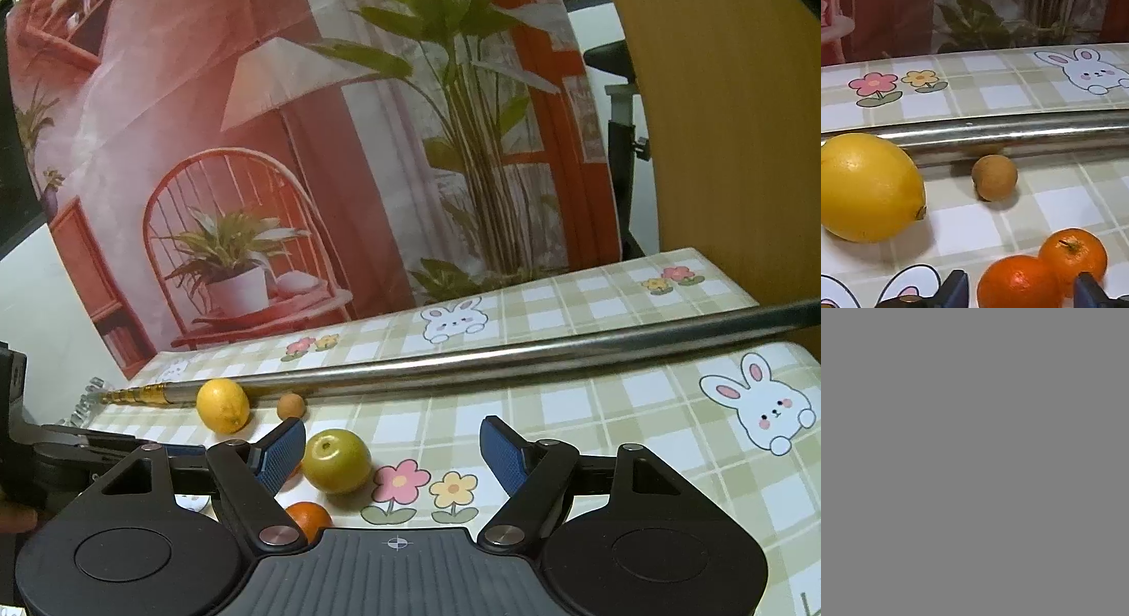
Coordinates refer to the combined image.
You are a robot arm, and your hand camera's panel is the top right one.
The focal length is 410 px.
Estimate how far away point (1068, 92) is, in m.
0.342
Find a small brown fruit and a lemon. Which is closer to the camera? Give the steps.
Small brown fruit: at (994, 179), depth ≈ 22.9 cm
Lemon: at (865, 188), depth ≈ 17.9 cm
Comparison: 17.9 < 22.9
Closer: lemon
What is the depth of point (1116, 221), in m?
0.244
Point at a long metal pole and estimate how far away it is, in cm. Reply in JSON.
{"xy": [1027, 136], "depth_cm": 25.5}
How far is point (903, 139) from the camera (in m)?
0.232
